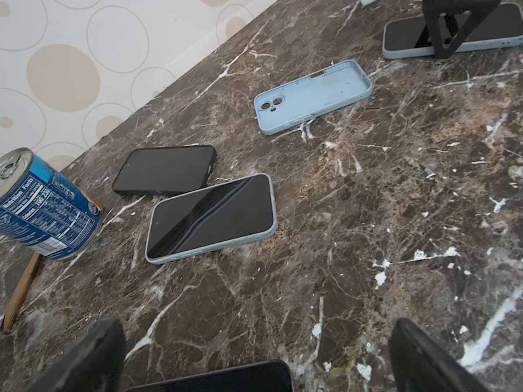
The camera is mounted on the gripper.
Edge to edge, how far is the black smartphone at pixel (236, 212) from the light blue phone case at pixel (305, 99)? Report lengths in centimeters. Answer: 7.0
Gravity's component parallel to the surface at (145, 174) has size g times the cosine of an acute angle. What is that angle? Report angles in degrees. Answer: 89
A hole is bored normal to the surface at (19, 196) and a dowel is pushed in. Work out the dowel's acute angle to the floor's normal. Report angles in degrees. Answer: 84
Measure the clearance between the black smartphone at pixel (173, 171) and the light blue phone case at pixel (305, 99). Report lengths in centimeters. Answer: 6.6
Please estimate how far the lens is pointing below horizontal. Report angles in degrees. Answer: 51
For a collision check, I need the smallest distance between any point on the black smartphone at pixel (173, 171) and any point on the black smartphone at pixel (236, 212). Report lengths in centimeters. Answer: 1.5
